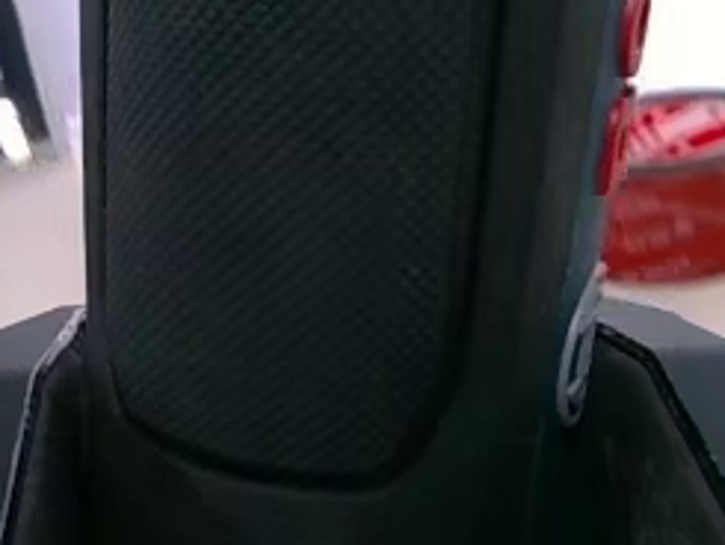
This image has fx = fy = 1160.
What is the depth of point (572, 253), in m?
0.070
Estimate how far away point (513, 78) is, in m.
0.064
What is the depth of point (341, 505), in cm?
7.3
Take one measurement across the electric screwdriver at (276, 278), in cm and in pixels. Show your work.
Actual span ~ 3.3 cm
Edge pixels: (90, 278), (599, 278)
Span in pixels = 599 - 90 = 509 px
